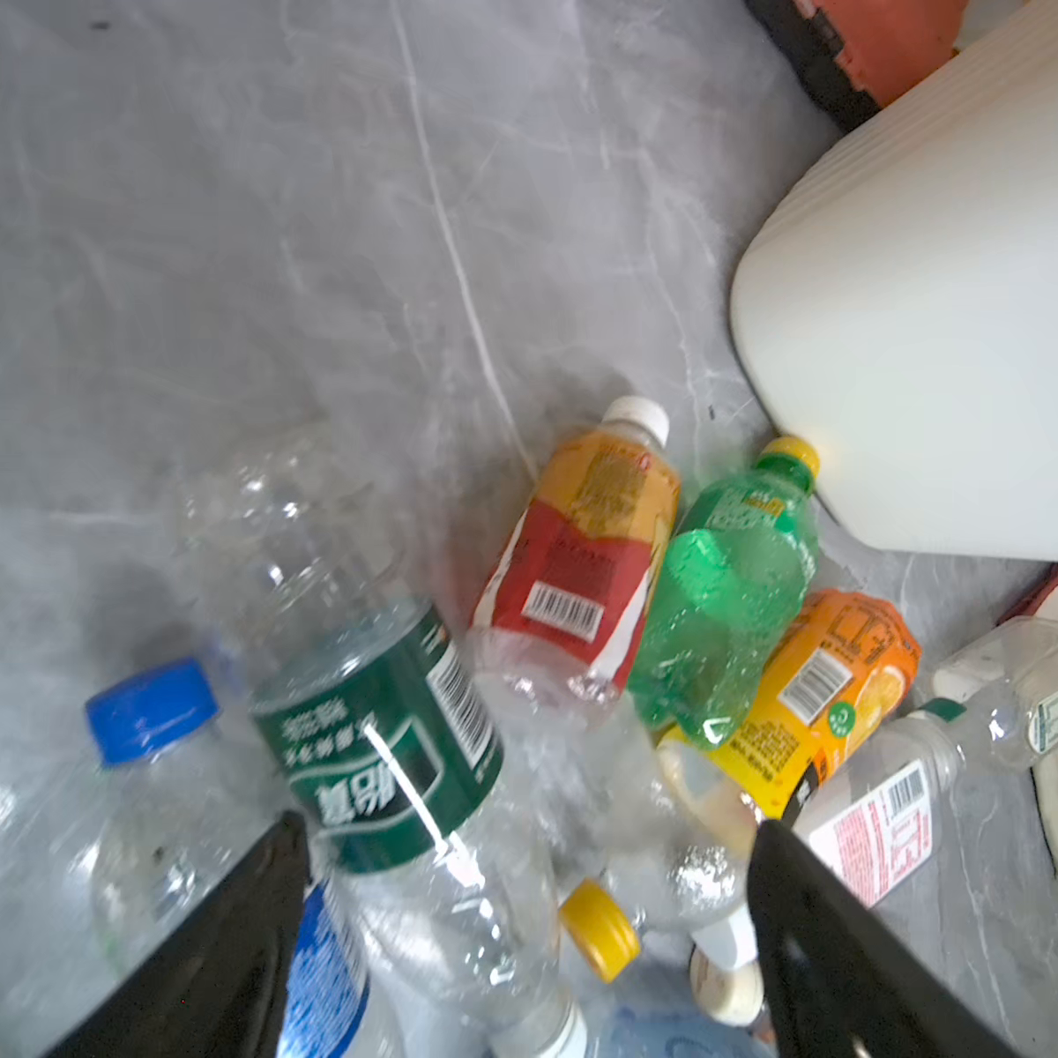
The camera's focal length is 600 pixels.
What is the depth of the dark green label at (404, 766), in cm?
17.3
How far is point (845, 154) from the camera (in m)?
0.307
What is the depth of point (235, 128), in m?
0.212
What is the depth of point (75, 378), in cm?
18.8
